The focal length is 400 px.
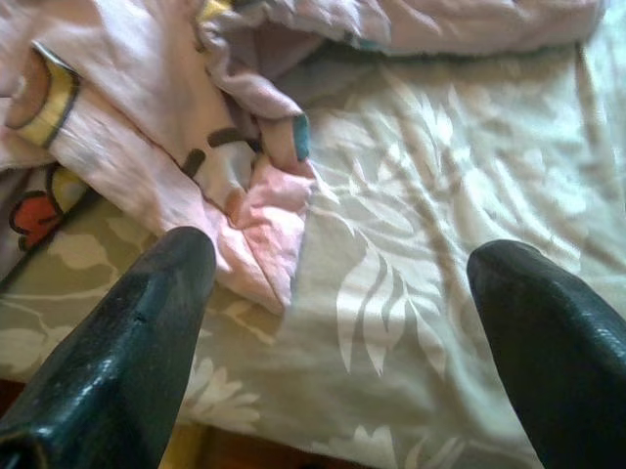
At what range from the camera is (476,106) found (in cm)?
33.6

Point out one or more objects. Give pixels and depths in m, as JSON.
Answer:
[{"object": "pink blanket", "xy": [147, 126], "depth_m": 0.237}, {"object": "bedsheet", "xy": [439, 176], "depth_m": 0.307}]

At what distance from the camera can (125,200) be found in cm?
23.2

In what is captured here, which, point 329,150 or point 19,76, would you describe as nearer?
point 19,76

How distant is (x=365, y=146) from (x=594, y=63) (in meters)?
0.249

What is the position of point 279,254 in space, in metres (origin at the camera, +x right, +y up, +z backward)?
(-0.022, -0.013, -0.258)

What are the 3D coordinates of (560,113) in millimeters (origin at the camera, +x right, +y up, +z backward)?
(218, 106, -343)

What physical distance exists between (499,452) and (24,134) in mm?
351

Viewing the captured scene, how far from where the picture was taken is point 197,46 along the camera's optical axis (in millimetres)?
229

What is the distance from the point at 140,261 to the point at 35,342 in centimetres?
24.5

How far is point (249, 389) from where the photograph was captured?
26.4cm

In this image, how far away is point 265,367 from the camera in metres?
0.261

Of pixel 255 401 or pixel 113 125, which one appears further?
pixel 255 401

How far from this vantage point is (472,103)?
1.104ft

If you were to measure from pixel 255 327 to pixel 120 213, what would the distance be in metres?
0.121

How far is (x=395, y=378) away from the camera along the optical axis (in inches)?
10.29

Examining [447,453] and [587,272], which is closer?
[447,453]

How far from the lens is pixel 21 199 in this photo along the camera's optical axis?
0.242m
